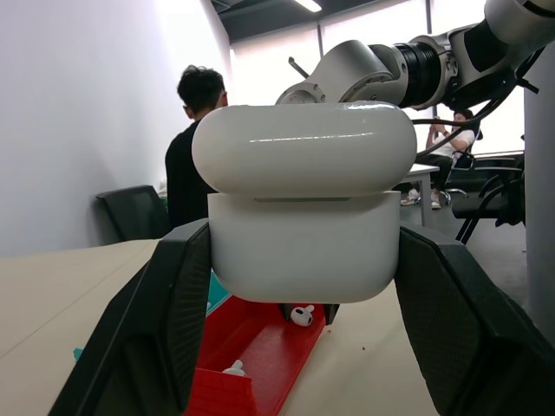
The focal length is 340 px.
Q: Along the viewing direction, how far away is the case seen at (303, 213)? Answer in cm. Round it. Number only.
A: 9
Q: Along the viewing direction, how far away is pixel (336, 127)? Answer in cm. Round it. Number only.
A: 8
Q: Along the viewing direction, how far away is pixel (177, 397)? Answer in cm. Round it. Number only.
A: 7
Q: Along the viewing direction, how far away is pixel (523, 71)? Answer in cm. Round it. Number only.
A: 32
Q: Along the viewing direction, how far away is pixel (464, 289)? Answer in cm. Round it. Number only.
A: 6
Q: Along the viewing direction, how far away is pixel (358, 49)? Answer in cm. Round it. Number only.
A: 29
